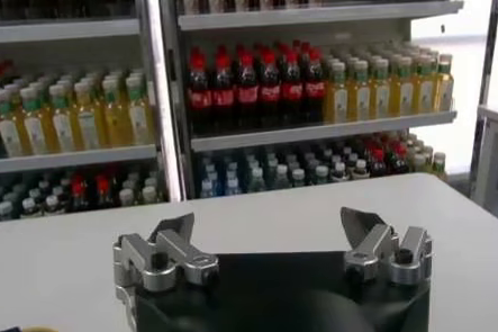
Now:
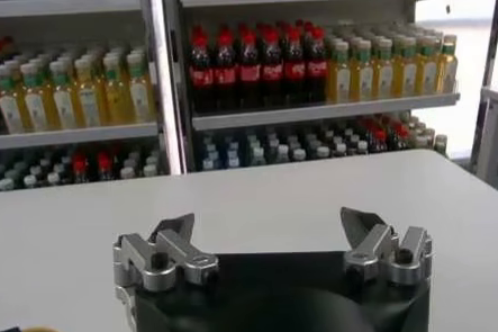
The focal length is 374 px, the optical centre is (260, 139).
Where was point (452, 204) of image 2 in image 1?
[450, 231]
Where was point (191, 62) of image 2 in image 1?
[190, 84]
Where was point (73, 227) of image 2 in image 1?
[71, 260]
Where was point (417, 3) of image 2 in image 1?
[412, 23]
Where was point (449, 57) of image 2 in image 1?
[445, 76]
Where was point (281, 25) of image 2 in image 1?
[279, 46]
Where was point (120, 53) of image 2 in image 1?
[119, 76]
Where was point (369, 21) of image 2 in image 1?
[365, 41]
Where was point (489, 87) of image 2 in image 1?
[485, 105]
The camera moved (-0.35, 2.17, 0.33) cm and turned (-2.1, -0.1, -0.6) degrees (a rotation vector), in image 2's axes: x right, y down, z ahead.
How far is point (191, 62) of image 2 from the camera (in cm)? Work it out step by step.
Match in image 1: (190, 84)
Lens distortion: small
With the camera's turn undone = (190, 84) rotated by (2.1, 0.1, 0.6) degrees = (191, 69)
Disparity in y = 69 - 62 = 7 px, too small to triangulate
Estimated depth ≈ 107.7 cm
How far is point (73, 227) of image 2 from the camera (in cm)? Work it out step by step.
Match in image 1: (71, 260)
Lens distortion: small
With the camera's turn undone = (71, 260) rotated by (2.1, 0.1, 0.6) degrees = (73, 243)
Disparity in y = 243 - 227 = 16 px
Pixels from centre = 243 - 139 = 104 px
Depth = (focal length · move down - pixels from centre · move ahead) / disparity = (374 · 2.17 - 104 · 0.33) / 16 = (811.58 - 34.32) / 16 = 777.26 / 16 = 48.6 cm
